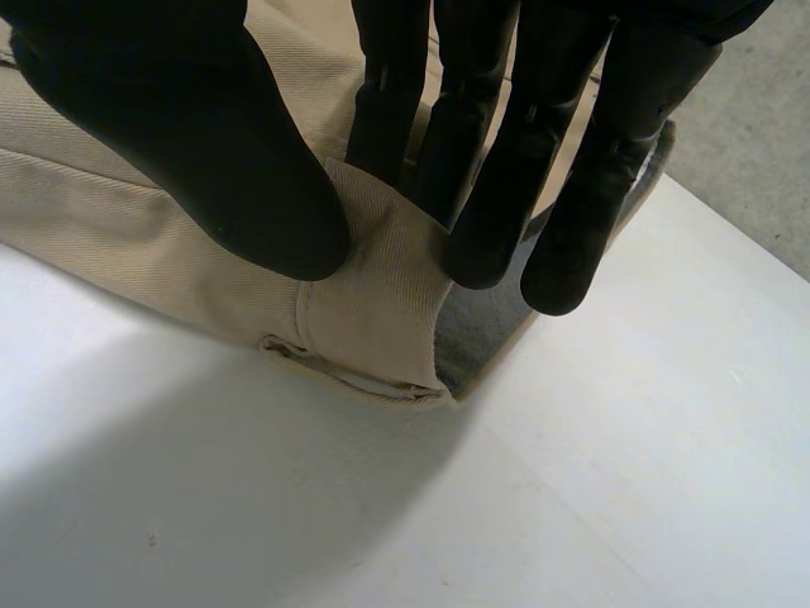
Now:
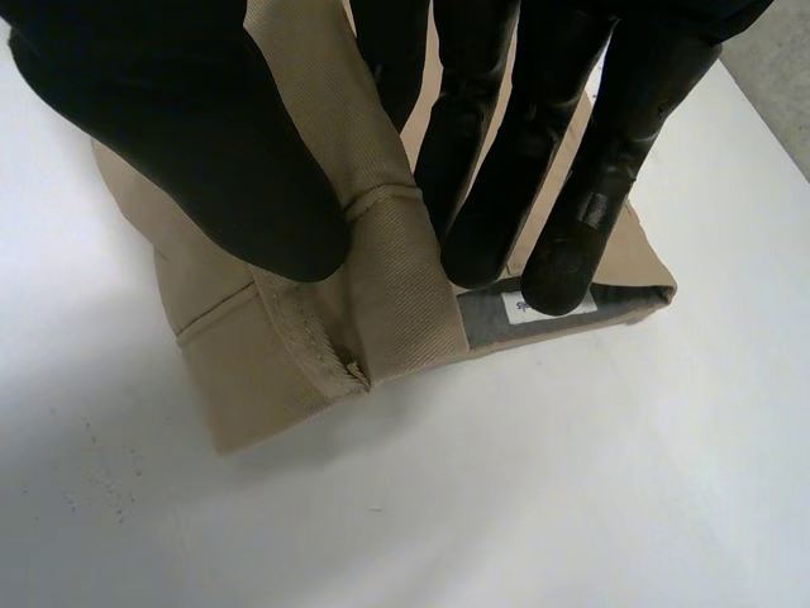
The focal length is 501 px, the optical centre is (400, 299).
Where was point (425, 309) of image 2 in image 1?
moved
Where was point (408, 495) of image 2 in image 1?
out of view
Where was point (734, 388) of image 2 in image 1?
[724, 455]
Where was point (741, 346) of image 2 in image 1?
[703, 389]
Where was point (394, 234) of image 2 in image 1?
moved
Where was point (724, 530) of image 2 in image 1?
out of view
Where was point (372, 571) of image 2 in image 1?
out of view
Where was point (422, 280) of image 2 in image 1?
moved
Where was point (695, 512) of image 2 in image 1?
out of view
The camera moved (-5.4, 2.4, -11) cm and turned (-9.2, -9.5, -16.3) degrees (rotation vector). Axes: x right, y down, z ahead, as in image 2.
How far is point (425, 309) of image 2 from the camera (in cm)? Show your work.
Same point in image 1: it moved, so can't triangulate
Depth by eye ~ 11.0 cm
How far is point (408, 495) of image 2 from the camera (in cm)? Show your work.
Same point in image 1: out of view, so can't triangulate
Depth by eye ~ 18.4 cm
